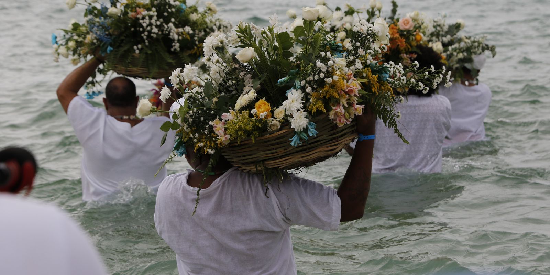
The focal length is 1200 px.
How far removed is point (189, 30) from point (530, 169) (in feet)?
18.0

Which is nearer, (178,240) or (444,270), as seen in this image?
(178,240)

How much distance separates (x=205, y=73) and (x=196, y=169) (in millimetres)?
5345

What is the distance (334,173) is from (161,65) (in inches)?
187

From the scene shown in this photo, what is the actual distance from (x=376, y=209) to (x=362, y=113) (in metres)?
6.04

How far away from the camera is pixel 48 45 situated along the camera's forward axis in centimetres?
3000

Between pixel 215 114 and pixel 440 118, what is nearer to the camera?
pixel 215 114

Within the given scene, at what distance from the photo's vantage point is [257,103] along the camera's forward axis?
17.3ft

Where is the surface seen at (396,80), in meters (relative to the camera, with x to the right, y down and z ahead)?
(0.59, -0.28, 5.82)

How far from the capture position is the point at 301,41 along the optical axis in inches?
221

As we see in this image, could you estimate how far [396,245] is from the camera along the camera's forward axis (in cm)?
1008

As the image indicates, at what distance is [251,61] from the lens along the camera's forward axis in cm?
558

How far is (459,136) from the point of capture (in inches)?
598

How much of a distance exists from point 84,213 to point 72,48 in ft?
5.55

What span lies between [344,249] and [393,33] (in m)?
2.49

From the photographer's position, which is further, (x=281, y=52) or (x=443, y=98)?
(x=443, y=98)

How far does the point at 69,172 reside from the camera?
15.5 m

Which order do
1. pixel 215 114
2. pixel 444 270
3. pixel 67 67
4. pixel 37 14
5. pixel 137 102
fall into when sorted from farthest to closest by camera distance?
pixel 37 14
pixel 67 67
pixel 137 102
pixel 444 270
pixel 215 114

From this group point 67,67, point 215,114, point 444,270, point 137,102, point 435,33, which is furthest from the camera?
point 67,67

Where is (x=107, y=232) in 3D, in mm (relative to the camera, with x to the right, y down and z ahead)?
(-1504, 853, 10727)

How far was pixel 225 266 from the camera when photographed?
5.81 m

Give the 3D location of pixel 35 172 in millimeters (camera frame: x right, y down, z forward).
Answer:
(-666, 98, 3322)

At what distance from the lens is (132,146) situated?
1020cm
